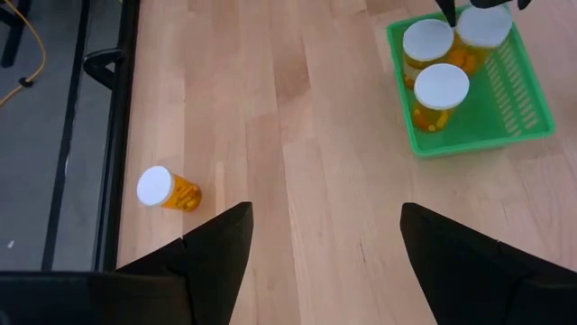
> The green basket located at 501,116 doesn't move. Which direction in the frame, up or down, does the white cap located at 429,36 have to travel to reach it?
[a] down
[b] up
a
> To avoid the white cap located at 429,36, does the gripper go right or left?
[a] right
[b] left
b
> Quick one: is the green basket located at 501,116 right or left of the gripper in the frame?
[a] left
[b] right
b
